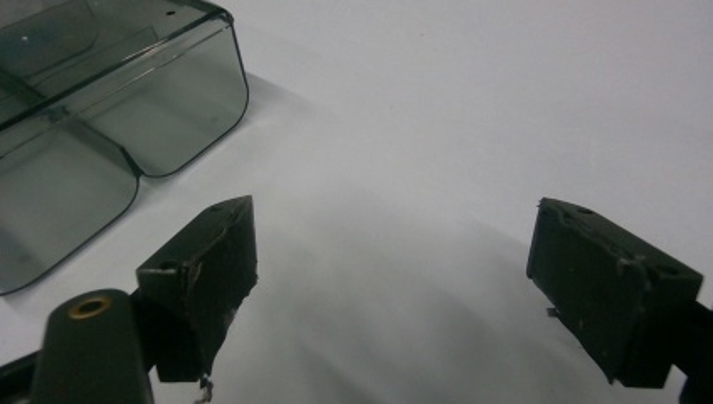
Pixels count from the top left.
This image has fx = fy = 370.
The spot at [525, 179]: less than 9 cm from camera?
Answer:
No.
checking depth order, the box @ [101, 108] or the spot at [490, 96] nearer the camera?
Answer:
The box @ [101, 108].
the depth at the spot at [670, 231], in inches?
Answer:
5.5 in.
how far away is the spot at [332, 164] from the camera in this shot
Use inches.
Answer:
6.3 in.
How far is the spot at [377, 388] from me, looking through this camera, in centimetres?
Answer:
10.6 cm.
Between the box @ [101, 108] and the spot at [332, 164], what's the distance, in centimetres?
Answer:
8.6 cm.
